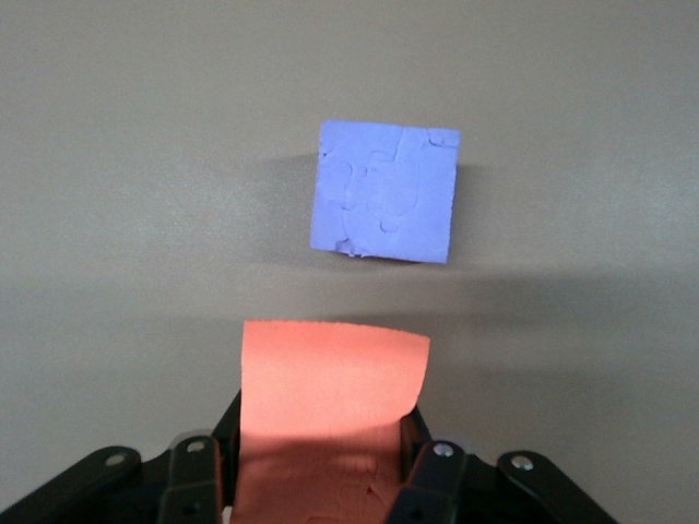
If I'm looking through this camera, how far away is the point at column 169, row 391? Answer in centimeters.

Its depth is about 25.4 centimeters.

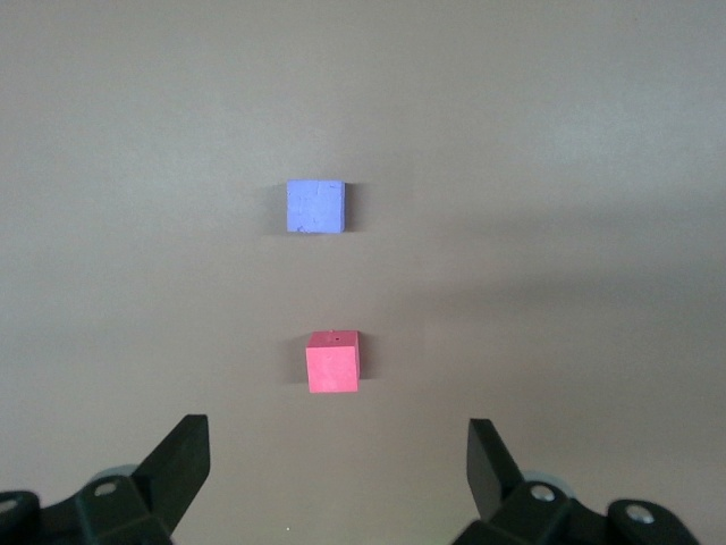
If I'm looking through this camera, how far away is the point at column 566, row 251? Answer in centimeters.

Its depth is about 55.8 centimeters.

